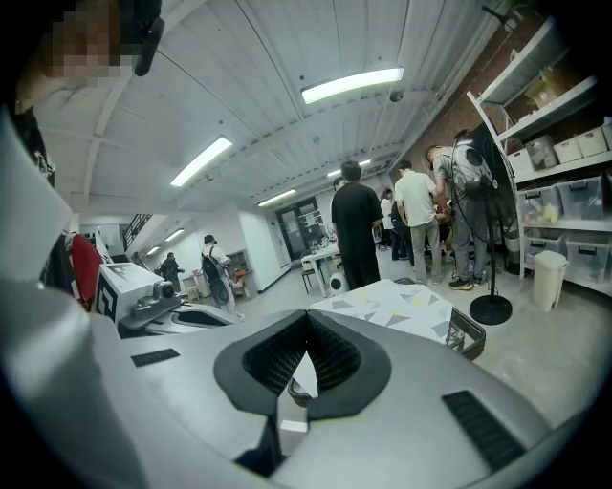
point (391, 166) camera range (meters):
4.1
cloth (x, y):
(392, 304)
